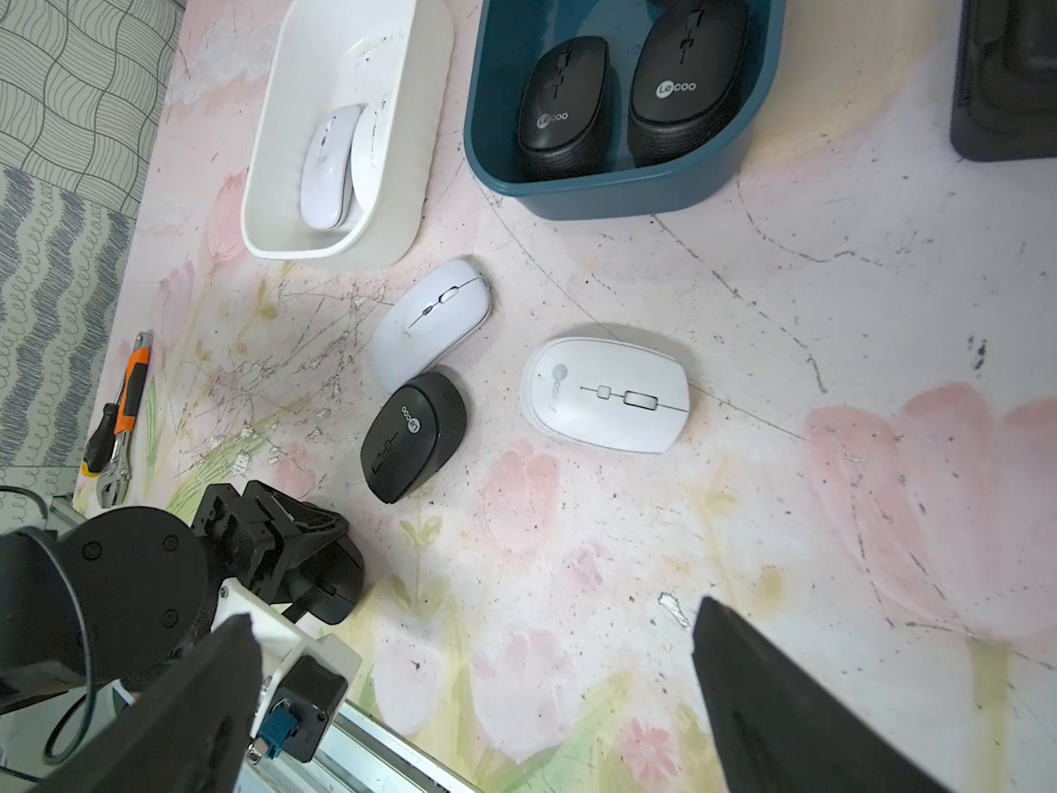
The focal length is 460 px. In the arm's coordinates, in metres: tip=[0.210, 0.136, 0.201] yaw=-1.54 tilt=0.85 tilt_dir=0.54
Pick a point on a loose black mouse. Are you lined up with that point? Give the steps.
Loose black mouse: at (413, 434)
Where the gripper would land if it went straight down: (641, 551)
Gap right in the picture ≈ -0.137 m
Gap up in the picture ≈ 0.065 m
Picture right, in the arm's axes = (cos(yaw), sin(yaw)) = (cos(-1.54), sin(-1.54)) = (0.031, -1.000)
Picture up, in the arm's axes = (-sin(yaw), cos(yaw)) = (1.000, 0.031)
Move = gap right · picture right + gap up · picture up = -0.137 · (0.031, -1.000) + 0.065 · (1.000, 0.031) = (0.061, 0.139) m
Target = tip + move = (0.210, 0.136) + (0.061, 0.139) = (0.271, 0.275) m
Distance to move = √(0.061² + 0.139²) = 0.152 m
Lined up (within 0.02 m)? 0.152 ≥ 0.02, so no
